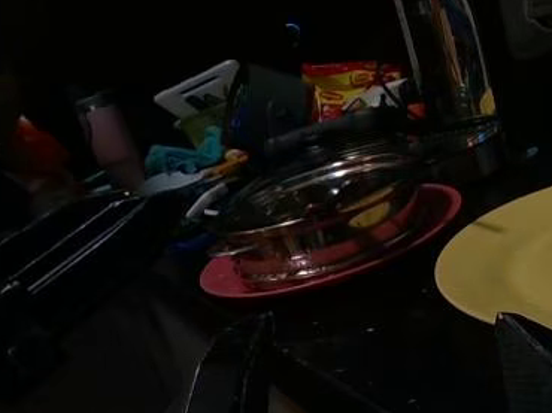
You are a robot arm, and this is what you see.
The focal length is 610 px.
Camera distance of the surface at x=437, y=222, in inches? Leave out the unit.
16.2
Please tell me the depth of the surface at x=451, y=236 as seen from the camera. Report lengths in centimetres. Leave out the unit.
41.5
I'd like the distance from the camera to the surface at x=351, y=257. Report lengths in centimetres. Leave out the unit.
39.8
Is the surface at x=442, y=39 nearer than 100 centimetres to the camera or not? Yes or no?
Yes
